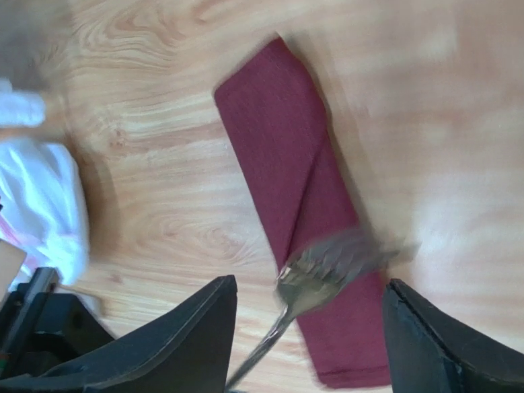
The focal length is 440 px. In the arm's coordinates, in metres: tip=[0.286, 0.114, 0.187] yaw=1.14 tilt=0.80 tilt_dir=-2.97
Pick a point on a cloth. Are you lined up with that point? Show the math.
Cloth: pixel (267, 98)
Going straight down, the gripper lands at: (439, 203)
Error right in the picture ≈ -0.120 m
Error up in the picture ≈ 0.072 m
Picture right, in the arm's axes = (cos(yaw), sin(yaw)) = (cos(1.14), sin(1.14)) = (0.418, 0.909)
Picture up, in the arm's axes = (-sin(yaw), cos(yaw)) = (-0.909, 0.418)
Move = error right · picture right + error up · picture up = -0.120 · (0.418, 0.909) + 0.072 · (-0.909, 0.418) = (-0.116, -0.079) m
New position = tip + move = (0.286, 0.114) + (-0.116, -0.079) = (0.170, 0.035) m
Length of the move = √((-0.116)² + (-0.079)²) = 0.140 m
Lined up (within 0.02 m)? 0.140 ≥ 0.02, so no
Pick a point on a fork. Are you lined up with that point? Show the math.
Fork: pixel (344, 256)
Going straight down, the gripper lands at: (439, 203)
Error right in the picture ≈ -0.060 m
Error up in the picture ≈ -0.041 m
Picture right, in the arm's axes = (cos(yaw), sin(yaw)) = (cos(1.14), sin(1.14)) = (0.418, 0.909)
Picture up, in the arm's axes = (-sin(yaw), cos(yaw)) = (-0.909, 0.418)
Move = error right · picture right + error up · picture up = -0.060 · (0.418, 0.909) + (-0.041) · (-0.909, 0.418) = (0.012, -0.072) m
New position = tip + move = (0.286, 0.114) + (0.012, -0.072) = (0.298, 0.042) m
Length of the move = √(0.012² + (-0.072)²) = 0.073 m
Lined up (within 0.02 m)? 0.073 ≥ 0.02, so no
